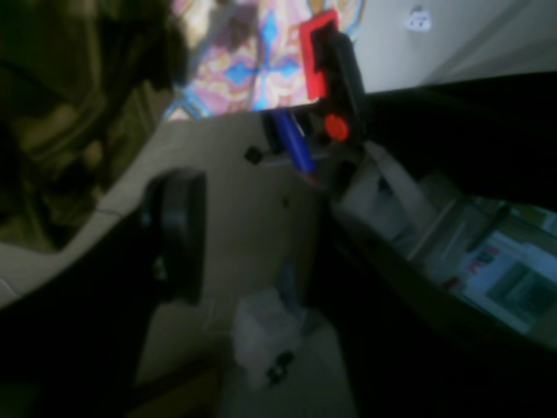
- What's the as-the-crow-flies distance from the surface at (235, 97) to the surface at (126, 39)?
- Around 77 mm.
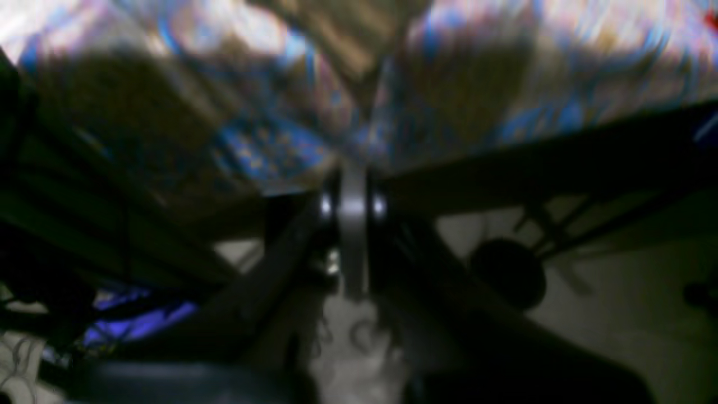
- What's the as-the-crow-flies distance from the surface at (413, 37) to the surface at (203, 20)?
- Around 146 mm.
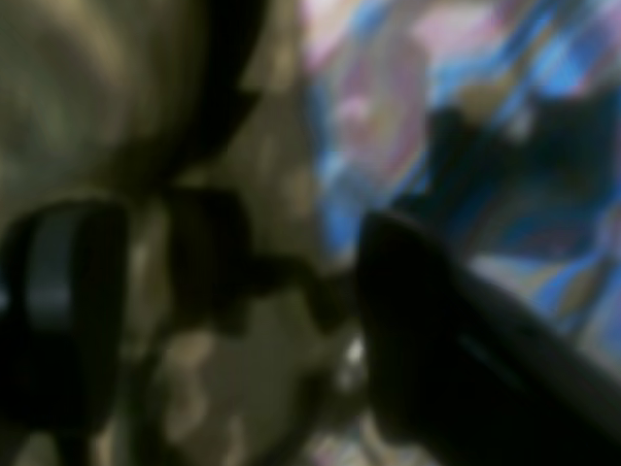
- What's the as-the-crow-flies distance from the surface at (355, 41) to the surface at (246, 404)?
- Around 99 mm.
